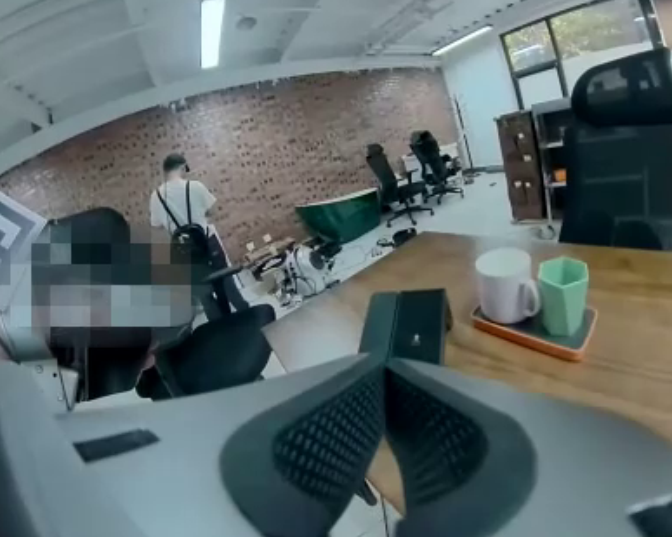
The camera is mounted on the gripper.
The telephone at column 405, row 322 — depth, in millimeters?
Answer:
Around 353 millimeters.
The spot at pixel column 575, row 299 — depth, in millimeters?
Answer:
Around 238 millimeters.
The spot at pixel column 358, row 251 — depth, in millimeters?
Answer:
Around 2969 millimeters.
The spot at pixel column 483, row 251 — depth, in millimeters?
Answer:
Around 577 millimeters.
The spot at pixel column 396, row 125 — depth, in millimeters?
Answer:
Around 3833 millimeters.
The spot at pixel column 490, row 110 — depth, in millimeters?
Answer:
Around 3507 millimeters.
